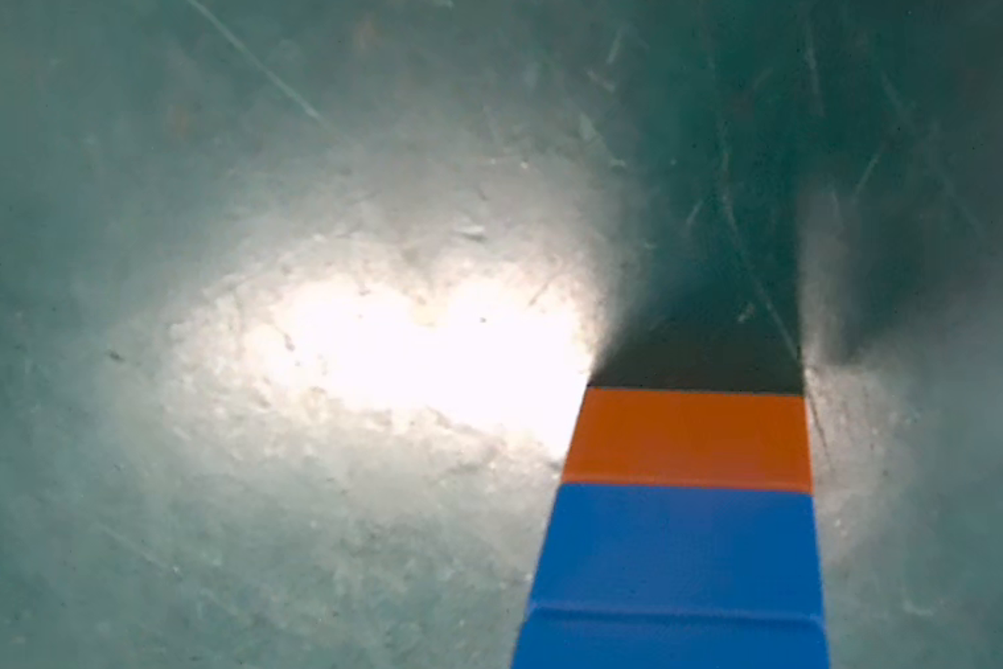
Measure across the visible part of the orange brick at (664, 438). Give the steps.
Actual size: about 3.0 cm
Edges: (574, 435), (807, 444)
Size in pixels = sqrt((807 - 574)^2 + (444 - 435)^2) = 233 px
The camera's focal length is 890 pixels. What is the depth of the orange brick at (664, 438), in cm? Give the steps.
Depth = focal length * actual size / size in pixels = 890 * 3.0 / 233 = 11.5 cm
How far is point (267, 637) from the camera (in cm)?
16.0
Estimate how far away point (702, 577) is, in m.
0.095
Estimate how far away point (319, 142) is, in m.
0.119
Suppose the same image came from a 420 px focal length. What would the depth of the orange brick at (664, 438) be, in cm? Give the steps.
Depth = focal length * actual size / size in pixels = 420 * 3.0 / 233 = 5.4 cm
